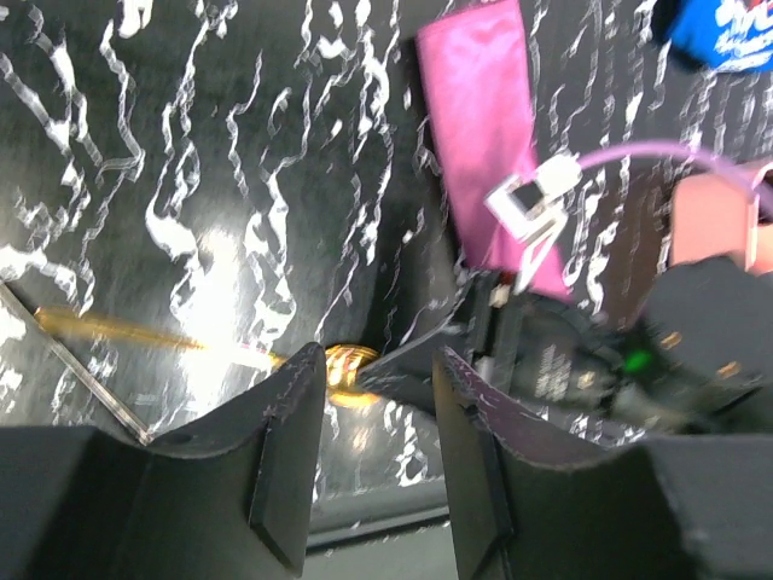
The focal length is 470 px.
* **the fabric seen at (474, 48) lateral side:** right
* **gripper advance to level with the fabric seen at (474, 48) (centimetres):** 25
